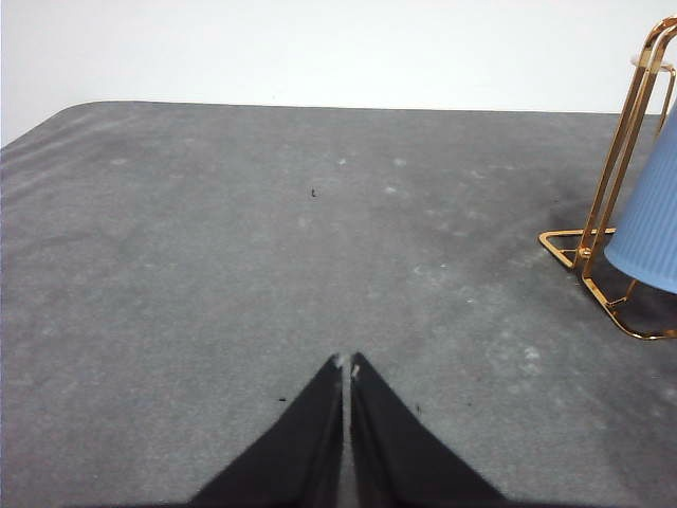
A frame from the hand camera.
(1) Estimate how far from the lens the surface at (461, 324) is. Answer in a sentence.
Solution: The estimated depth of the surface at (461, 324) from the camera is 31.1 cm.
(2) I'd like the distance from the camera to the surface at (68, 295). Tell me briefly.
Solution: The depth of the surface at (68, 295) is 32.2 cm.
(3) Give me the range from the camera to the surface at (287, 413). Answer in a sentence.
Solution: The surface at (287, 413) has a depth from the camera of 9.2 cm.
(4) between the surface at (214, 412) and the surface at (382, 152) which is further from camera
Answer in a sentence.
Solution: As for the surface at (214, 412) and the surface at (382, 152), the farther away is the surface at (382, 152).
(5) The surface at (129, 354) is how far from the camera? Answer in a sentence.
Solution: The surface at (129, 354) lies at roughly 28.1 cm from the camera.
